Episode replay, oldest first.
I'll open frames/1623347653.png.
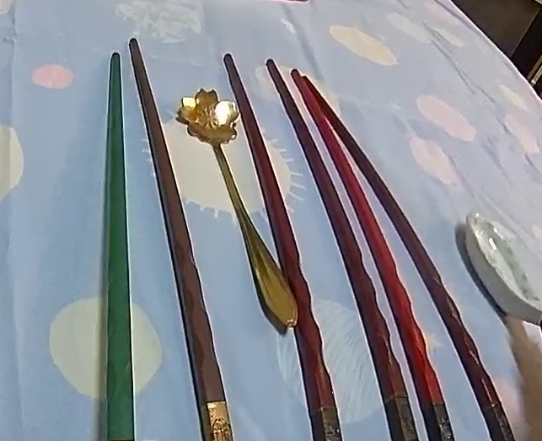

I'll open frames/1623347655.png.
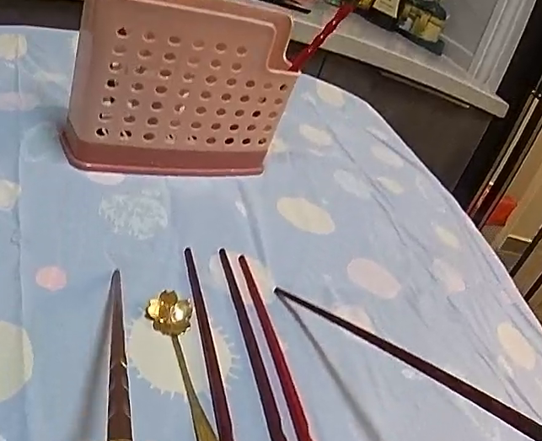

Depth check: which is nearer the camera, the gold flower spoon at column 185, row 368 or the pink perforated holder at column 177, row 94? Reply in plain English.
Pretty sure it's the gold flower spoon.
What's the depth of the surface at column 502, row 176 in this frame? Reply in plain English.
Approximately 126.0 cm.
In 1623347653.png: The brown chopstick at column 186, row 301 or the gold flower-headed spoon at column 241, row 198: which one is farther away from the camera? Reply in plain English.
My answer is the gold flower-headed spoon.
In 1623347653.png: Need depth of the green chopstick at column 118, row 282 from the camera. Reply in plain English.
The green chopstick at column 118, row 282 sits about 16.0 cm away.
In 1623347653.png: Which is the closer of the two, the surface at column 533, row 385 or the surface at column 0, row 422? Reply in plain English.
That would be the surface at column 0, row 422.
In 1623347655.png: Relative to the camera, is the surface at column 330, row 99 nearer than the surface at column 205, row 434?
No
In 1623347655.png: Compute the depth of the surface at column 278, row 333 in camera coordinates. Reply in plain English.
The camera is 33.0 cm from the surface at column 278, row 333.
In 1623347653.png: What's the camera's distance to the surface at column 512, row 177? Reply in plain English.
Depth: 34.0 cm.
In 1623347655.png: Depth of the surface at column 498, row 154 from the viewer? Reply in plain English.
Roughly 130.0 cm from the viewpoint.
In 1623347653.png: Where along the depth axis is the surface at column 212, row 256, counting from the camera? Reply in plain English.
It's roughly 18.6 cm from the lens.
